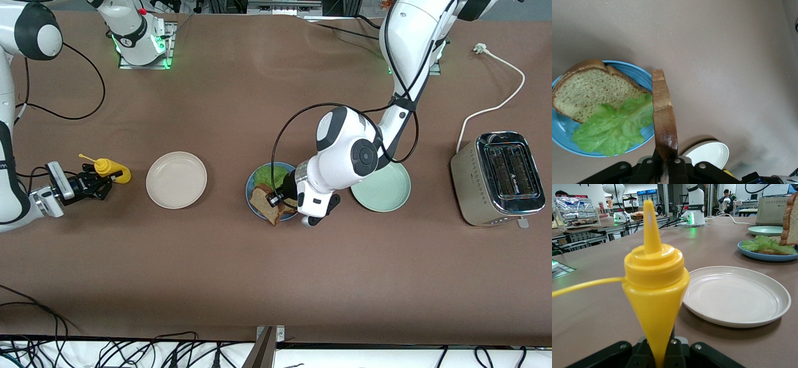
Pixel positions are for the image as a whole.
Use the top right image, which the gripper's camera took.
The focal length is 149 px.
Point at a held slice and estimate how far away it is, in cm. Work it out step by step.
Pixel: (664, 115)
Edge pixels: (653, 116), (673, 114)
Span in pixels = sqrt((673 - 653)**2 + (116 - 114)**2) = 20 px
Physical span ~ 1.7 cm
Depth = focal length * physical span / span in pixels = 149 * 1.7 / 20 = 12.7 cm
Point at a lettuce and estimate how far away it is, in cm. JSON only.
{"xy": [613, 128], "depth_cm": 26.7}
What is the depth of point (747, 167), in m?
0.654
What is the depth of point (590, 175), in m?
0.337
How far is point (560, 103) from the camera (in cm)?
20.8
